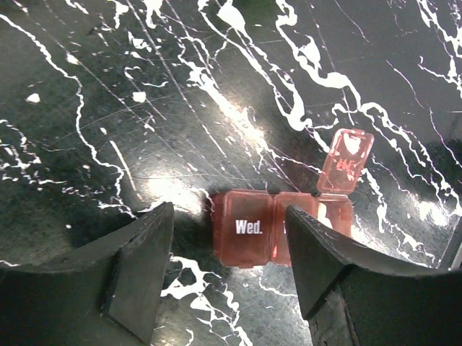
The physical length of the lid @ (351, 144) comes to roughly 0.039 m.
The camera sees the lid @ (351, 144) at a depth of 0.160 m.
